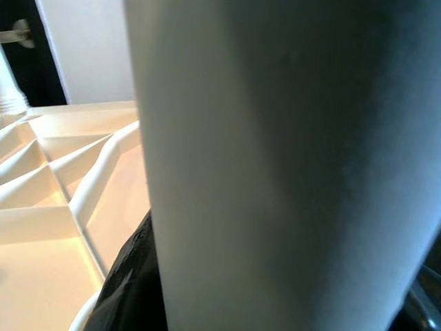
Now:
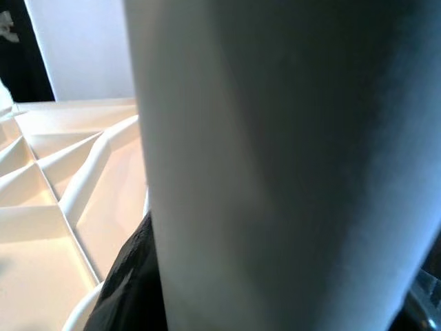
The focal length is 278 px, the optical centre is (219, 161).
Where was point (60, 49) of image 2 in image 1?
[72, 54]
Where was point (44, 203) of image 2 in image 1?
[55, 203]
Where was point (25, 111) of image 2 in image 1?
[39, 115]
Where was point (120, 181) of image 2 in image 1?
[130, 182]
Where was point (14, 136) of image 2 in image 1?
[27, 140]
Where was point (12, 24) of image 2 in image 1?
[28, 31]
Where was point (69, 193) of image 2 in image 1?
[79, 194]
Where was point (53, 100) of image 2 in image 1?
[66, 104]
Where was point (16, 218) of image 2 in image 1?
[28, 219]
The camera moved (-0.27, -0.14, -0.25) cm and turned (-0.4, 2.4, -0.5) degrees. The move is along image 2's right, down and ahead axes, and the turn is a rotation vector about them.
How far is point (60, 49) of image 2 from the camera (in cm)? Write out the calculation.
In image 1: (72, 54)
Lens distortion: small
With the camera's turn undone = (72, 54) rotated by (0.4, -2.4, 0.5) degrees = (57, 48)
Disparity in x = 57 - 60 = -3 px, too small to triangulate
Depth by eye ≈ 56.7 cm
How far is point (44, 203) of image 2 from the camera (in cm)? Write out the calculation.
In image 1: (55, 203)
Lens distortion: small
With the camera's turn undone = (55, 203) rotated by (0.4, -2.4, 0.5) degrees = (39, 201)
Disparity in x = 39 - 44 = -5 px, too small to triangulate
Depth by eye ≈ 23.0 cm
